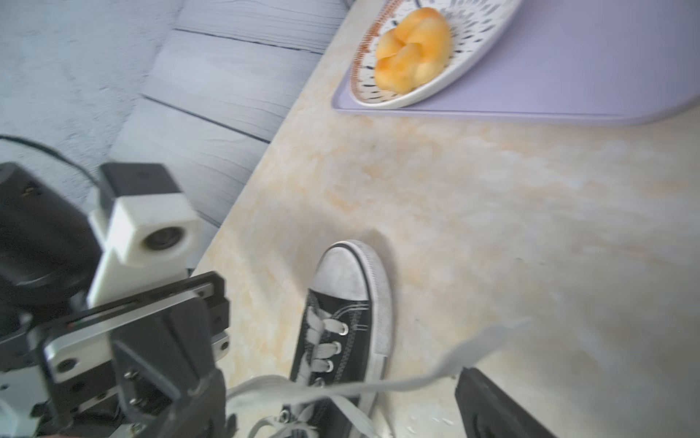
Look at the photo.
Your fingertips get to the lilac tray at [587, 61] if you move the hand 17.2 cm right, 11.1 cm up and 14.7 cm forward.
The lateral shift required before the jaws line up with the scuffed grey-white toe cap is 0.7 cm left.
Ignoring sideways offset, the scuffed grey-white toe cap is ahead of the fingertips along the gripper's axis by 11.5 cm.
